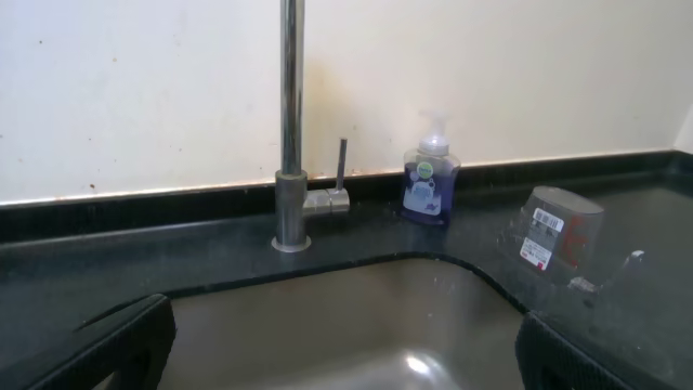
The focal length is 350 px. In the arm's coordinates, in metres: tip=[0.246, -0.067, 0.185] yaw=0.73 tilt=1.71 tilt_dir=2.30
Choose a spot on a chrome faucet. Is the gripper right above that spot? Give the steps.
Chrome faucet: at (289, 130)
Where the gripper would land: below the image
Offset right in the image ≈ -0.078 m
Offset up in the image ≈ 0.279 m
Image right, in the arm's axes = (cos(yaw), sin(yaw)) = (cos(0.73), sin(0.73)) = (0.745, 0.667)
Image up, in the arm's axes = (-sin(yaw), cos(yaw)) = (-0.667, 0.745)
Move = offset right * image right + offset up * image up = -0.078 * (0.745, 0.667) + 0.279 * (-0.667, 0.745) = (-0.244, 0.156) m
Goal = tip + move = (0.246, -0.067) + (-0.244, 0.156) = (0.002, 0.089) m
Length of the move = sqrt((-0.244)^2 + 0.156^2) = 0.290 m
Lined up (within 0.02 m)? 0.290 >= 0.02, so no
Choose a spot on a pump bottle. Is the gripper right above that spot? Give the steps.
Pump bottle: at (432, 179)
Where the gripper would land: below the image
Offset right in the image ≈ 0.087 m
Offset up in the image ≈ 0.353 m
Image right, in the arm's axes = (cos(yaw), sin(yaw)) = (cos(0.73), sin(0.73)) = (0.745, 0.667)
Image up, in the arm's axes = (-sin(yaw), cos(yaw)) = (-0.667, 0.745)
Move = offset right * image right + offset up * image up = 0.087 * (0.745, 0.667) + 0.353 * (-0.667, 0.745) = (-0.171, 0.321) m
Goal = tip + move = (0.246, -0.067) + (-0.171, 0.321) = (0.075, 0.254) m
Length of the move = sqrt((-0.171)^2 + 0.321^2) = 0.364 m
Lined up (within 0.02 m)? 0.364 >= 0.02, so no
